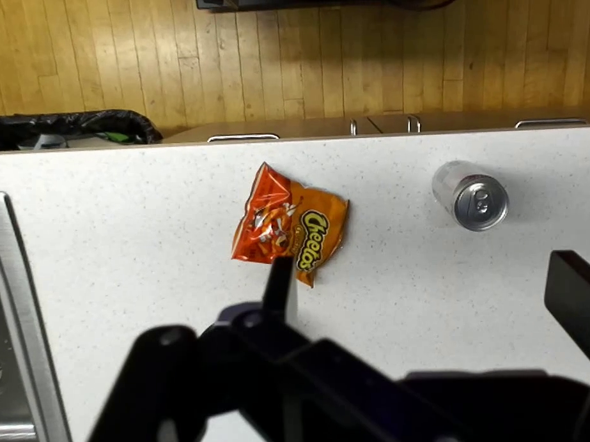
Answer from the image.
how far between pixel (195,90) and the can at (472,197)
The distance of pixel (195,90) from the can at (472,197) is about 3.7 ft.

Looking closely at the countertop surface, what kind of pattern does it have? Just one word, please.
Speckled

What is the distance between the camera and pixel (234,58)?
Pixel (234,58) sits 4.6 ft from the camera.

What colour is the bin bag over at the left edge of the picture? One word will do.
Black

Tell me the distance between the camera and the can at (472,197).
The depth at the can at (472,197) is 1.5 ft.

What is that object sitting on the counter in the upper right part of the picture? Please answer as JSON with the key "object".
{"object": "drink can"}

